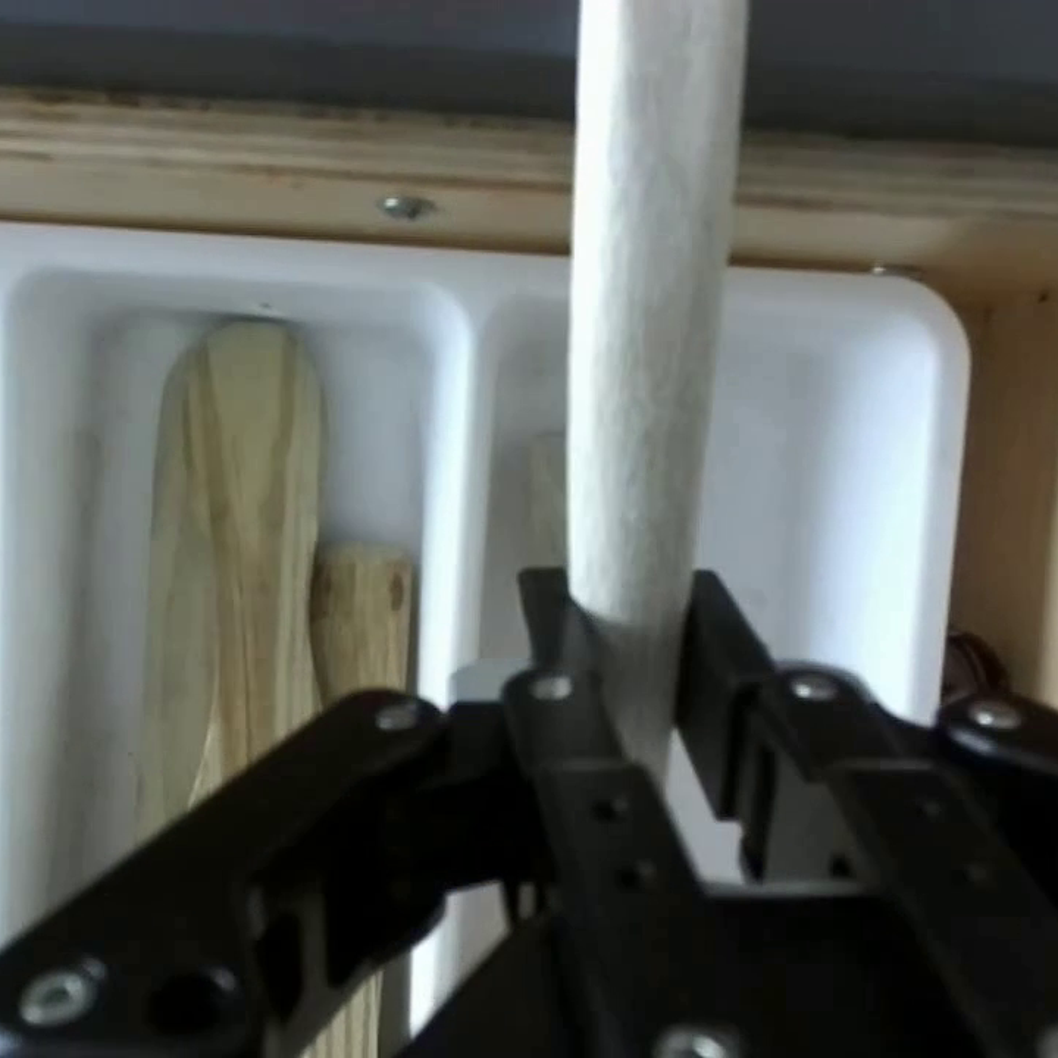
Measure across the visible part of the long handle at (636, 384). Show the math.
True span ≈ 1.8 cm
Opposite edges: (569, 380), (711, 389)
Span in the image = √((711 − 569)² + (389 − 380)²) = 142 px
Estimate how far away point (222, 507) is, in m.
0.233
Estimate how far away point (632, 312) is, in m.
0.135
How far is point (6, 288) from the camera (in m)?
0.208
